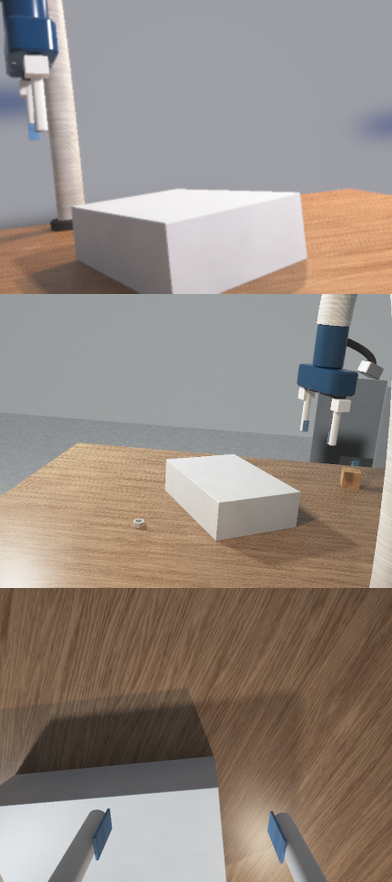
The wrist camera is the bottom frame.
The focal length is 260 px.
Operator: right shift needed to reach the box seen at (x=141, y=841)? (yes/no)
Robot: No
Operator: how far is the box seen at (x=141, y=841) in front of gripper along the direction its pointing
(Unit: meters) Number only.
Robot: 0.101
